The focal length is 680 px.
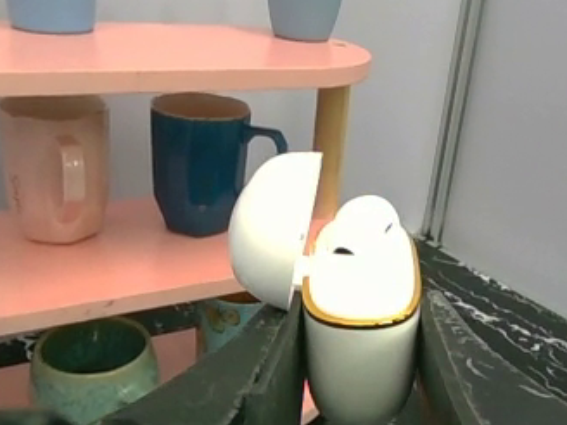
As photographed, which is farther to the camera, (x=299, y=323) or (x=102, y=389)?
(x=102, y=389)

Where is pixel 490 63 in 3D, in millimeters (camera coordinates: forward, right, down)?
(994, 313, -227)

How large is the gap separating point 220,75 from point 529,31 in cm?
62.3

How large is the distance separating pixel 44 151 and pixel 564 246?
28.42 inches

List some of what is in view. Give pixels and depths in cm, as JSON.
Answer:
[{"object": "white charging case", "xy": [365, 339], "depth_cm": 11.7}, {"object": "white earbud", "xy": [367, 228], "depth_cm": 12.8}]

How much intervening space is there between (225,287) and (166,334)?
0.273 m

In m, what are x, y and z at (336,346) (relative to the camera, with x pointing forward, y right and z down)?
(0.119, 0.009, 0.024)

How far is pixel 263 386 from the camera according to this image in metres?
0.091

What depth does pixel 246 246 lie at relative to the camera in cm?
12.2

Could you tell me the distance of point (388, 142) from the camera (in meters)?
1.022

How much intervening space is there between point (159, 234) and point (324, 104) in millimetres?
185

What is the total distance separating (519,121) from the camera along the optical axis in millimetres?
970

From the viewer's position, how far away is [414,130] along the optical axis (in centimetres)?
104.7

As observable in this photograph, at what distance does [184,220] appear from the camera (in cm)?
59.4

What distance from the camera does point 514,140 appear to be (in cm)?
98.2

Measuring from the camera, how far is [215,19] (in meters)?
0.769

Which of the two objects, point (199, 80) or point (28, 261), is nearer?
point (199, 80)

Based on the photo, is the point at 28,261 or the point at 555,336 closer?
the point at 28,261
